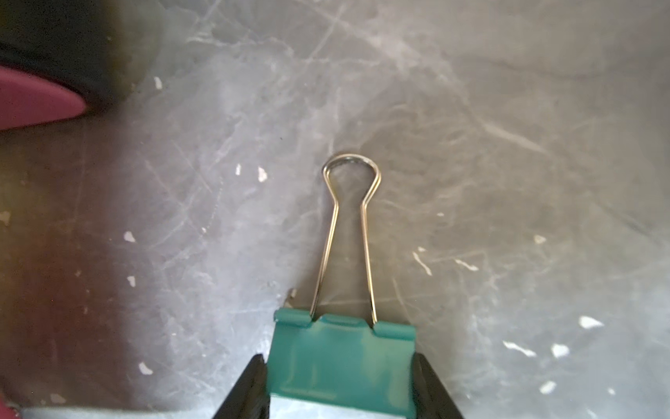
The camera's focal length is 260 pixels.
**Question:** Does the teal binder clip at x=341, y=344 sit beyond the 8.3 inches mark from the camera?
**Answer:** no

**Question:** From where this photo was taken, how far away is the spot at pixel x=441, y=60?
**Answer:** ~3.5 inches

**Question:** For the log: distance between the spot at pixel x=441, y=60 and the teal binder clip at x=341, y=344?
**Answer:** ~3.7 inches

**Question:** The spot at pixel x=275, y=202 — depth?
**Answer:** ~3.9 inches

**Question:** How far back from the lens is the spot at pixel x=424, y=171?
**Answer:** ~3.6 inches

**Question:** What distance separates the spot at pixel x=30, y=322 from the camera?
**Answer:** ~4.8 inches

